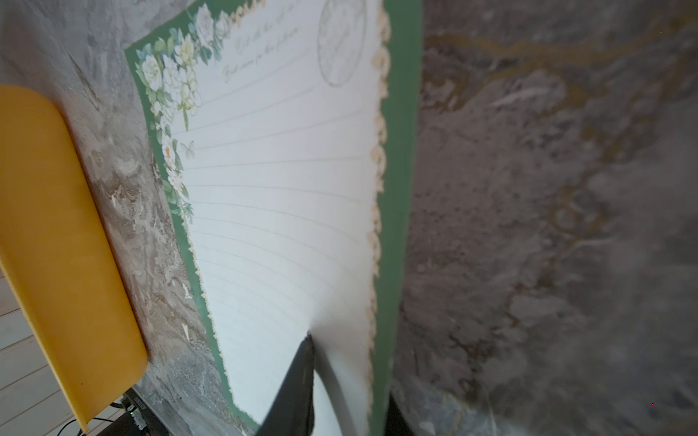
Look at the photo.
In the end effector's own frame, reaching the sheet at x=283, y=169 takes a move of 0.8 inches left, 2.4 inches up and 1.1 inches forward.
